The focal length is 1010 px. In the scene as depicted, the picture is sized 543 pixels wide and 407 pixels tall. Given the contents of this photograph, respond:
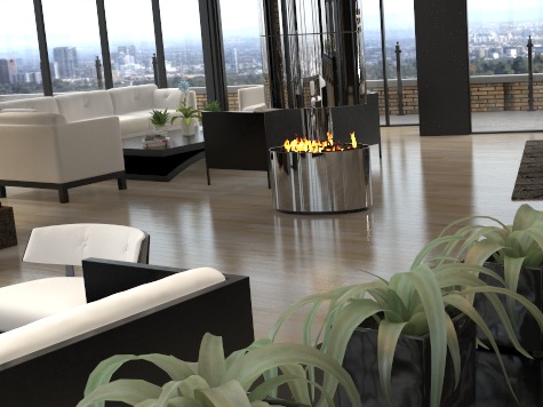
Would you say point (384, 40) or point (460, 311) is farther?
point (384, 40)

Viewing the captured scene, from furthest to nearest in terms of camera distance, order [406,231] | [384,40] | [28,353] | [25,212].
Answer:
[384,40], [25,212], [406,231], [28,353]

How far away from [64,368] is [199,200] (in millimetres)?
6621

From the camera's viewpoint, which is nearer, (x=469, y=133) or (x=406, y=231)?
(x=406, y=231)

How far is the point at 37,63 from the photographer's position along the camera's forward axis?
1271 centimetres

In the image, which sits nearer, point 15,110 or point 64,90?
point 15,110

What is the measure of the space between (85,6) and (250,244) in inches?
264

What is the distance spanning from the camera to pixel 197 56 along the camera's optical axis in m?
14.9

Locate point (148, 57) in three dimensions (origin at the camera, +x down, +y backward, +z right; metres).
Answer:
(-1.99, -14.12, -1.66)

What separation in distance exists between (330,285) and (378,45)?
8.71m

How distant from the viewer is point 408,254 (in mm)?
6833

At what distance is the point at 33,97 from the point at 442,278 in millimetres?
11780

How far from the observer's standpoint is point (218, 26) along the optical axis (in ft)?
49.1

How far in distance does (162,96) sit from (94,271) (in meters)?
9.72

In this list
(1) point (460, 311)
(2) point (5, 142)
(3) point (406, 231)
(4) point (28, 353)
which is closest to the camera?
(1) point (460, 311)

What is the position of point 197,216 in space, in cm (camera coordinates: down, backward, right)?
(11, -877, -63)

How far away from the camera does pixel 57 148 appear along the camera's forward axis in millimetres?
9855

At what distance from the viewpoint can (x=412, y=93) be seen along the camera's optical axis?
47.1 feet

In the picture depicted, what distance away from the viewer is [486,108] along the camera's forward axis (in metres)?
12.9

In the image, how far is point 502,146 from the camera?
459 inches

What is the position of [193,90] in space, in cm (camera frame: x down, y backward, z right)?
(-162, -1485, -110)

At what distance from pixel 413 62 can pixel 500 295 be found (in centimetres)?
1294

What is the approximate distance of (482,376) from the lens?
1.53m
